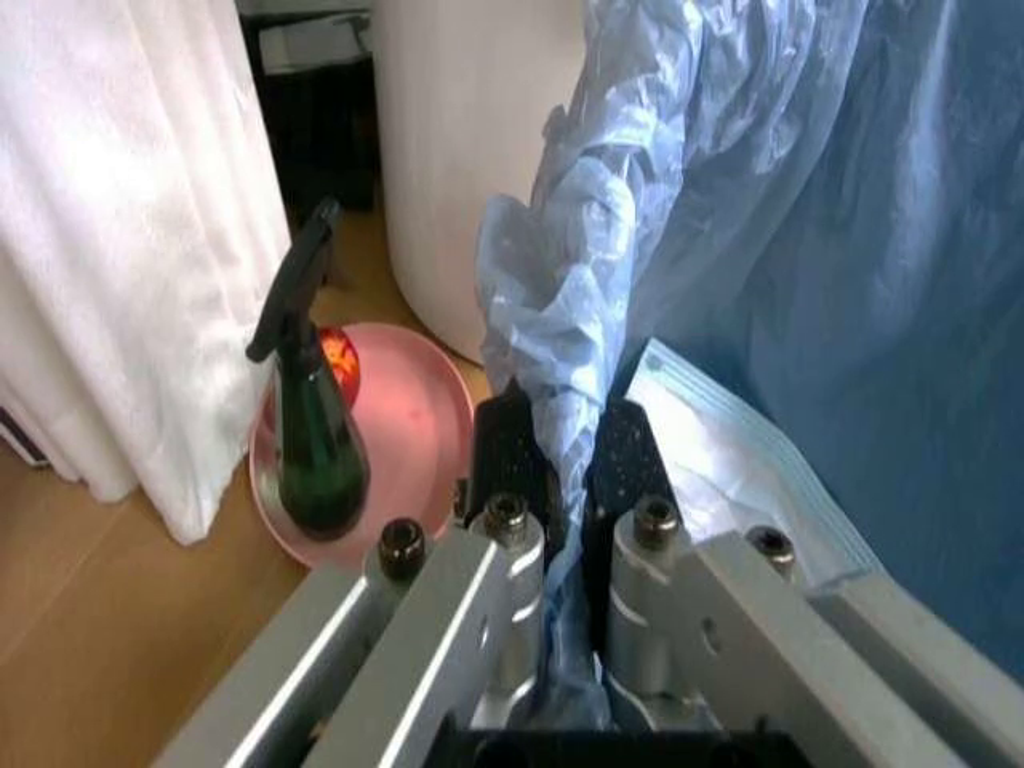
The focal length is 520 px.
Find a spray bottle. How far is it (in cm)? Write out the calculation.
Pixel: (311, 434)
Opposite edges: (289, 246), (321, 539)
Span in pixels = √((321 − 289)² + (539 − 246)²) = 295 px
Actual span ≈ 21.2 cm
Depth = focal length × actual span / span in pixels = 520 × 21.2 / 295 = 37.4 cm
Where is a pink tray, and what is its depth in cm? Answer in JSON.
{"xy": [416, 450], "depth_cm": 52.1}
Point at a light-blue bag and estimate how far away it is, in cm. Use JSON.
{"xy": [768, 239], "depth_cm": 20.9}
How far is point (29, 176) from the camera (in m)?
0.273
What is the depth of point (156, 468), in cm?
38.1
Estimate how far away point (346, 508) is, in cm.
45.2
